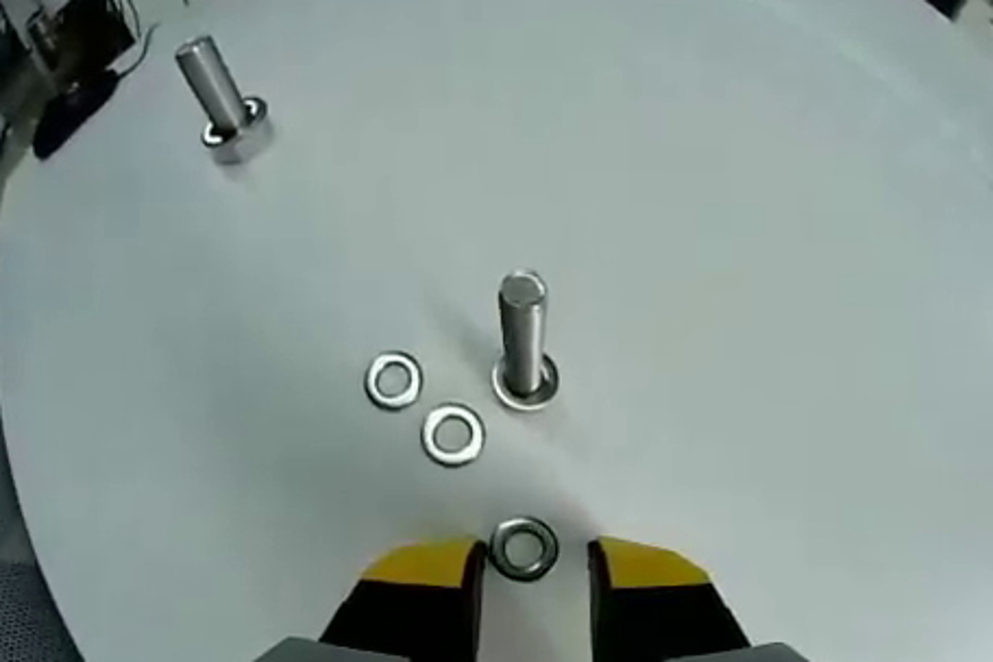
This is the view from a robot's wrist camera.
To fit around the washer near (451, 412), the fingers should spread 1.9 centimeters.
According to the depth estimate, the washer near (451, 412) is 13.8 centimeters from the camera.
